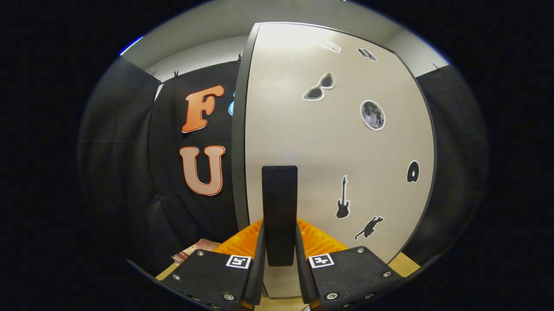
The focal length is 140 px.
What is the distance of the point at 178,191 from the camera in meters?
0.675

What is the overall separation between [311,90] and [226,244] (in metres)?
0.201

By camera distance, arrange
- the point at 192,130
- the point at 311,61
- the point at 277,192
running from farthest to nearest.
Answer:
1. the point at 192,130
2. the point at 311,61
3. the point at 277,192

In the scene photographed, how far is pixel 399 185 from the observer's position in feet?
0.508

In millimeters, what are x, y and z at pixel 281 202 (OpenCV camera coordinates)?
(0, 43, 122)

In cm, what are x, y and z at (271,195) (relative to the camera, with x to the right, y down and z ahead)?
(-0.9, 3.5, 12.2)

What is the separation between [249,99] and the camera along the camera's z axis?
0.496 ft

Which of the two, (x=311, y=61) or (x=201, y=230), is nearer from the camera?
(x=311, y=61)

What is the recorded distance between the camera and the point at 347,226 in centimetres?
15.7

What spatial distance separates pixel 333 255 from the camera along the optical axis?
0.064 m

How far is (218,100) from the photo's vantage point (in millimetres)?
655

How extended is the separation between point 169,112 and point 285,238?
3.291 ft

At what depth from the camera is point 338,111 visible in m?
0.149

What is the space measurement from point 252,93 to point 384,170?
8.00 inches

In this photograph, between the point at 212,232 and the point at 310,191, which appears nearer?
the point at 310,191

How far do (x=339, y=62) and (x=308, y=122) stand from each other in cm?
12.9

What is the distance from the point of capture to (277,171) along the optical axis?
4.77 inches
